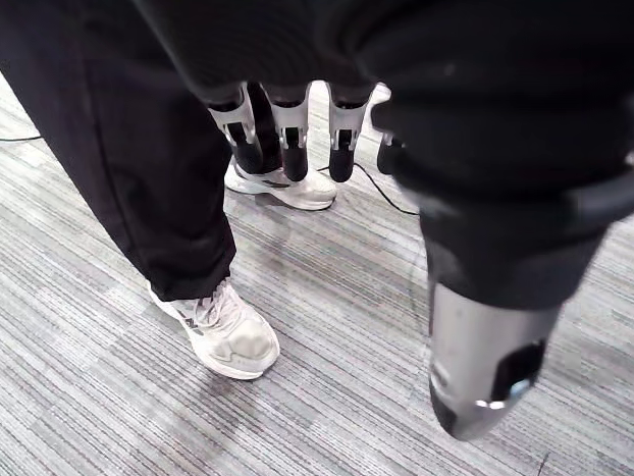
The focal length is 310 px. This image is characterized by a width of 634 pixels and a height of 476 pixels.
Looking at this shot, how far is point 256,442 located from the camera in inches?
17.71

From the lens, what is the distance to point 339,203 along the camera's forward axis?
2.591 ft

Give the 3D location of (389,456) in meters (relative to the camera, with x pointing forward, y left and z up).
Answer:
(0.451, -0.110, -0.329)

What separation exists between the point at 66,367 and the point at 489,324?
24.90 inches

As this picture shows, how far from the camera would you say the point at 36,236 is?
0.63 meters

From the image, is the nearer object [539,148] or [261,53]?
[539,148]

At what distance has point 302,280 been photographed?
0.63 meters

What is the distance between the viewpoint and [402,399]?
502mm

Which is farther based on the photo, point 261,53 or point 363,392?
point 363,392

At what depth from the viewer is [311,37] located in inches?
2.79

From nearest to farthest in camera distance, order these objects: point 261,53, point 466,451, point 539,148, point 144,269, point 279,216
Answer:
point 539,148 < point 261,53 < point 144,269 < point 466,451 < point 279,216

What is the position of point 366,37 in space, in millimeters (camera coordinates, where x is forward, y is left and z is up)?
(62, -10, 39)

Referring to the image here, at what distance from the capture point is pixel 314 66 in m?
0.08

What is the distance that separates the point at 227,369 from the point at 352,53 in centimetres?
50.8

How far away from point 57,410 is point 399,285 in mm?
607

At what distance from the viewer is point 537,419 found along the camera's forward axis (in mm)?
497

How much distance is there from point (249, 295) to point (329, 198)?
1.024 ft

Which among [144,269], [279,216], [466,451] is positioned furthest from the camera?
[279,216]

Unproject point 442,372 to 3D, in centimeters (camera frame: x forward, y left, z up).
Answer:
(9.2, -3.9, -4.1)

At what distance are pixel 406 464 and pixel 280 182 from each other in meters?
0.60

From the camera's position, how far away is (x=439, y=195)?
0.07 meters

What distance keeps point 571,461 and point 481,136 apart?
0.67m

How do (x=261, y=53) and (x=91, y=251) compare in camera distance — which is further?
(x=91, y=251)
